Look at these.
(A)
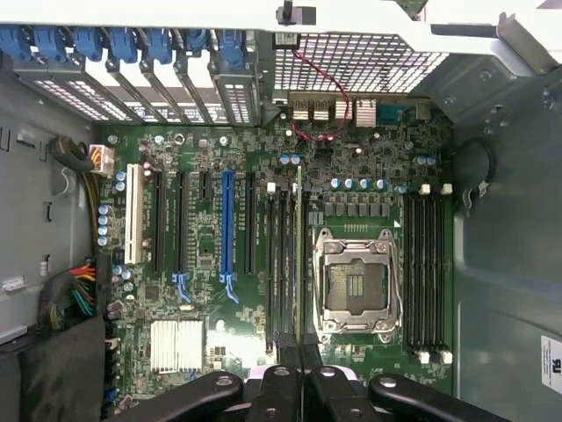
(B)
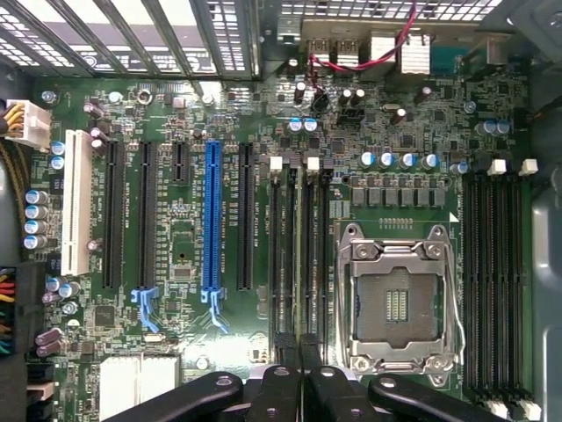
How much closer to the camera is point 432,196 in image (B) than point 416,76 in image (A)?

3.5 centimetres

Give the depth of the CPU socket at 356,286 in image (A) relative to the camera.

31.4 centimetres

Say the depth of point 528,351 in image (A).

23.0 centimetres

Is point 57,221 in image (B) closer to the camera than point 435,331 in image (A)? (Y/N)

Y

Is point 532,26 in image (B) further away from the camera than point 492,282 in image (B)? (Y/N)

N

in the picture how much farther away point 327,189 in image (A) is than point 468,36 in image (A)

12.9 centimetres

